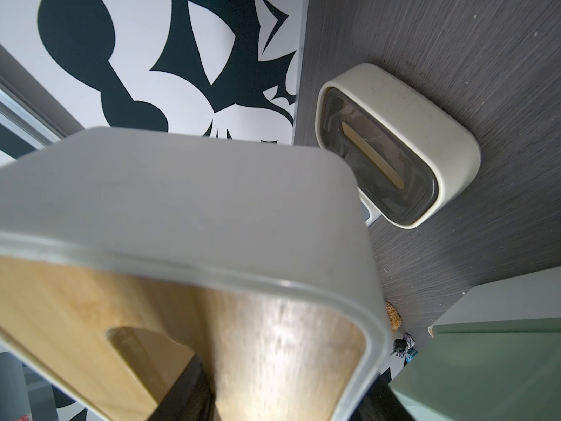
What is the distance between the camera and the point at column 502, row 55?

197 millimeters

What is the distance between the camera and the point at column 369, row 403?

56 millimeters

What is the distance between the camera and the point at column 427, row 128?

241 millimeters

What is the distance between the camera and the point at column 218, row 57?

380 millimeters

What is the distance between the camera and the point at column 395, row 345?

621 millimeters

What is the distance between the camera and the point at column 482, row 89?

221 millimeters

